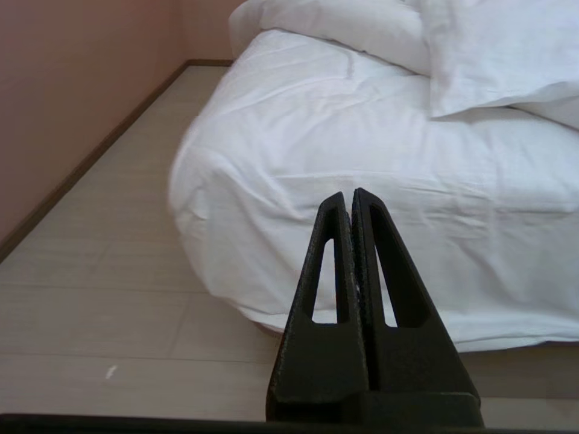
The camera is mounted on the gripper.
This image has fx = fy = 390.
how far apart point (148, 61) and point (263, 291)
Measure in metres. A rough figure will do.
Best guess: 1.85 m.

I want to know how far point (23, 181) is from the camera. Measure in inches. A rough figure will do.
Estimated at 48 in.

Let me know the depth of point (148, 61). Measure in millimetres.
2025 mm.

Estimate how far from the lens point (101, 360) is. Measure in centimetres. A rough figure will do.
88 cm or so.

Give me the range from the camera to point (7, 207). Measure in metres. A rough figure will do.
That's 1.17 m.

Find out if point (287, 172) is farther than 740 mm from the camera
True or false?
False.

